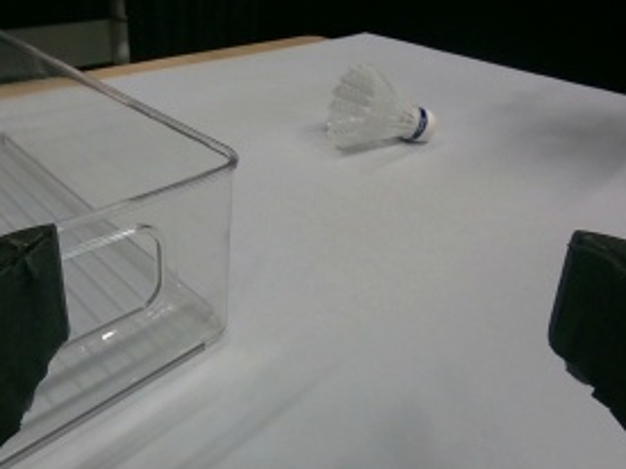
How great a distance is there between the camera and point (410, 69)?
1.891 ft

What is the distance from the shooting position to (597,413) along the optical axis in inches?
7.76

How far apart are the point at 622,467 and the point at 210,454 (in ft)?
0.457

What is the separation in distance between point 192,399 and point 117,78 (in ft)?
1.258

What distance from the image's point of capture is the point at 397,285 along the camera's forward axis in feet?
0.798

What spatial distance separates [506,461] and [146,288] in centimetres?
15.3

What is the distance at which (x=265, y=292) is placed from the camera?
226 millimetres

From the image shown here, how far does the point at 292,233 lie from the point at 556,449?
151mm

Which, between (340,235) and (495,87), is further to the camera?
(495,87)

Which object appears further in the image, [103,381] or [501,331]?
[501,331]

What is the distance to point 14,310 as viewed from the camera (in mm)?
69

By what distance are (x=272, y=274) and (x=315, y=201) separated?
0.078m

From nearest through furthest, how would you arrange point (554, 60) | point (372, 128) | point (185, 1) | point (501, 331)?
point (501, 331) < point (372, 128) < point (554, 60) < point (185, 1)

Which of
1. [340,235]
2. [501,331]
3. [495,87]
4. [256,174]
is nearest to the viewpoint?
[501,331]

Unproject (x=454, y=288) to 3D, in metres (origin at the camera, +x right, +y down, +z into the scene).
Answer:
(0.068, 0.026, 0.248)

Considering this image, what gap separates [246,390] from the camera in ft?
0.591

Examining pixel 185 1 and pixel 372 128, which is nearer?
pixel 372 128

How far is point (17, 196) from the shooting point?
0.874 ft

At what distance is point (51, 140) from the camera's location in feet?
0.877

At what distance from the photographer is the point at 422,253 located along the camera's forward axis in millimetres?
270

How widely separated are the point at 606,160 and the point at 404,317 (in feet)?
0.934

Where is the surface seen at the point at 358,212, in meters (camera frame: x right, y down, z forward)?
(0.026, -0.013, 0.296)

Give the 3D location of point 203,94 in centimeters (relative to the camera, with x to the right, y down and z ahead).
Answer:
(-10.1, -12.8, 44.4)
